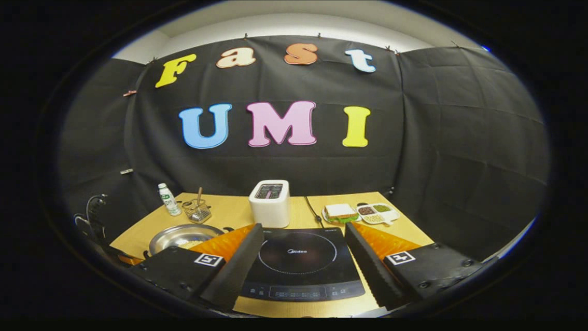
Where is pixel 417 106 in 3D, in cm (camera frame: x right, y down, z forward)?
(82.3, -47.5, 71.0)

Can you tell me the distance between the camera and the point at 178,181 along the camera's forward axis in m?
0.852

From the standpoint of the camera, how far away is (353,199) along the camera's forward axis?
73.9 centimetres

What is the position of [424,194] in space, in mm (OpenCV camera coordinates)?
(844, 202, 722)

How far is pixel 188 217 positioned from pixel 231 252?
0.681 meters

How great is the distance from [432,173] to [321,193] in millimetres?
765

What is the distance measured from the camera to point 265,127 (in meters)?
0.872

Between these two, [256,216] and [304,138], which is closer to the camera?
[256,216]

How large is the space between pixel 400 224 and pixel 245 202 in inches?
30.46

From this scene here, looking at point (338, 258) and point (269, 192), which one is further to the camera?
point (269, 192)

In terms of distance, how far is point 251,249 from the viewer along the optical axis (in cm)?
10.5

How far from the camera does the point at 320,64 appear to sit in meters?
0.760

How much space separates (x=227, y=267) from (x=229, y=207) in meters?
0.774

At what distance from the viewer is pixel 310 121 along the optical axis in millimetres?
859

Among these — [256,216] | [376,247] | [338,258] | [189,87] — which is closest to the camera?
[376,247]

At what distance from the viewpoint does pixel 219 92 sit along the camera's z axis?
0.779m

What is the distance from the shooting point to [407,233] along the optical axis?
38.1 cm

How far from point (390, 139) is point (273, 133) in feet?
2.503

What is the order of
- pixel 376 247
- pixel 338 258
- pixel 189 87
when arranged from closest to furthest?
pixel 376 247 → pixel 338 258 → pixel 189 87

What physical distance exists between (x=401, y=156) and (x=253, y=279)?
1.136 m

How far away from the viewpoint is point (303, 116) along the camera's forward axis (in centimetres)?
85.0

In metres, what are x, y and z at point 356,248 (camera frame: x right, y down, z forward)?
(0.049, 0.076, 0.101)
